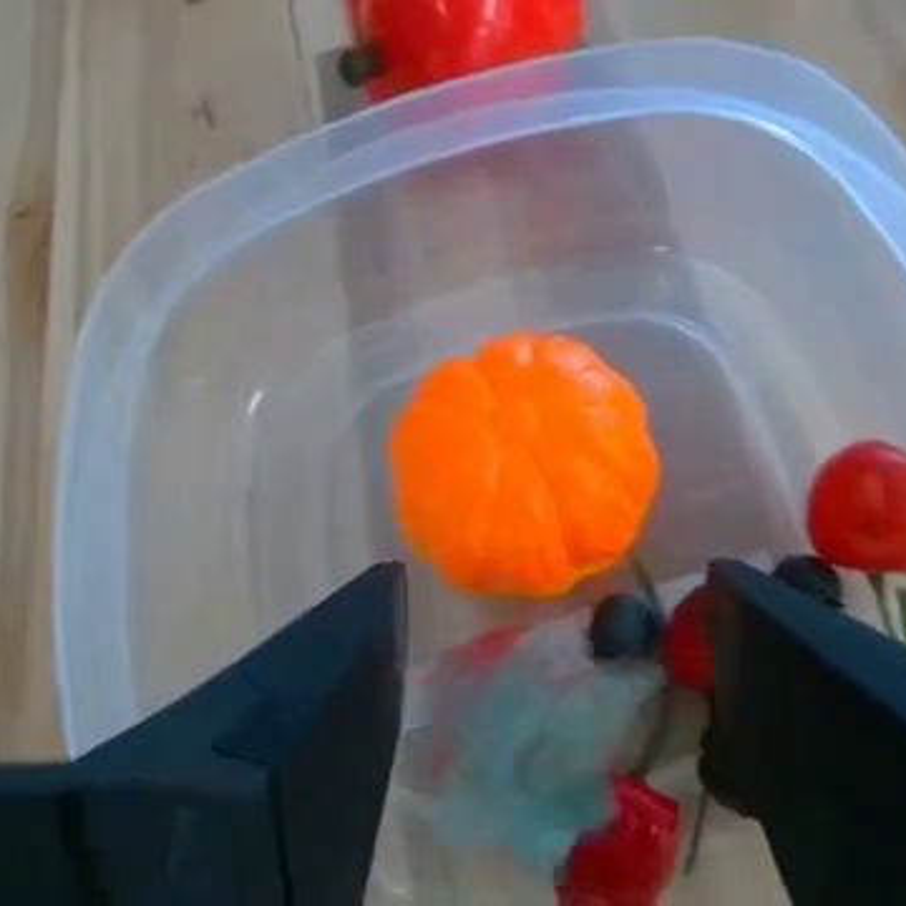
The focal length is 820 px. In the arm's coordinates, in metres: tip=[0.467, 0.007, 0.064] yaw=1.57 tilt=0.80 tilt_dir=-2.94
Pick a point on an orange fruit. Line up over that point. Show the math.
Orange fruit: pixel (524, 466)
Spot straight below the gripper: (604, 677)
Gap right in the picture ≈ -0.010 m
Gap up in the picture ≈ 0.032 m
Picture right, in the arm's axes = (cos(yaw), sin(yaw)) = (cos(1.57), sin(1.57)) = (0.001, 1.000)
Picture up, in the arm's axes = (-sin(yaw), cos(yaw)) = (-1.000, 0.001)
Move = gap right * picture right + gap up * picture up = -0.010 * (0.001, 1.000) + 0.032 * (-1.000, 0.001) = (-0.032, -0.010) m
Target = tip + move = (0.467, 0.007) + (-0.032, -0.010) = (0.435, -0.003) m
Distance to move = sqrt((-0.032)^2 + (-0.010)^2) = 0.034 m
Lined up to begin with (within 0.02 m)? 0.034 >= 0.02, so no
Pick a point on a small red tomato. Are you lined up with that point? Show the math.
Small red tomato: pixel (877, 504)
Spot straight below the gripper: (604, 677)
Gap right in the picture ≈ 0.054 m
Gap up in the picture ≈ 0.027 m
Picture right, in the arm's axes = (cos(yaw), sin(yaw)) = (cos(1.57), sin(1.57)) = (0.001, 1.000)
Picture up, in the arm's axes = (-sin(yaw), cos(yaw)) = (-1.000, 0.001)
Move = gap right * picture right + gap up * picture up = 0.054 * (0.001, 1.000) + 0.027 * (-1.000, 0.001) = (-0.027, 0.054) m
Target = tip + move = (0.467, 0.007) + (-0.027, 0.054) = (0.440, 0.061) m
Distance to move = sqrt((-0.027)^2 + 0.054^2) = 0.060 m
Lined up (within 0.02 m)? 0.060 >= 0.02, so no
